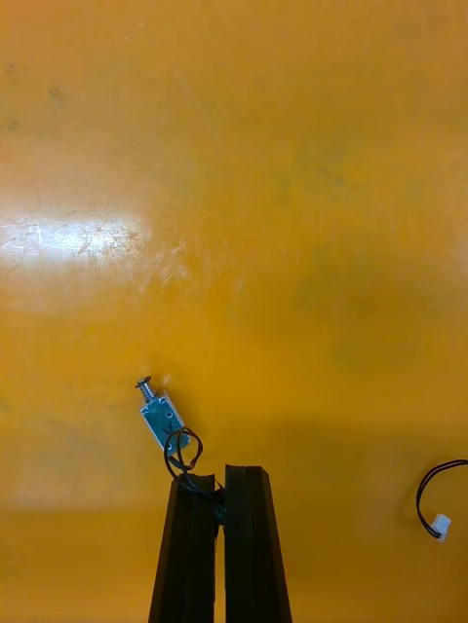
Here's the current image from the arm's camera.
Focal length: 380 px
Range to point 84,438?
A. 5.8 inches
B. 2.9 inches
A.
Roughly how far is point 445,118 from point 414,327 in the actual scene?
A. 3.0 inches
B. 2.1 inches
A.
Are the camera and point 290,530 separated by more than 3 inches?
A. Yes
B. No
A.
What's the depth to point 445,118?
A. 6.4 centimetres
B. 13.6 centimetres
B.
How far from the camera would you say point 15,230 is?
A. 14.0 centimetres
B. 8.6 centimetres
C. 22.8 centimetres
A.
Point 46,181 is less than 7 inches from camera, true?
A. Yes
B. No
A.
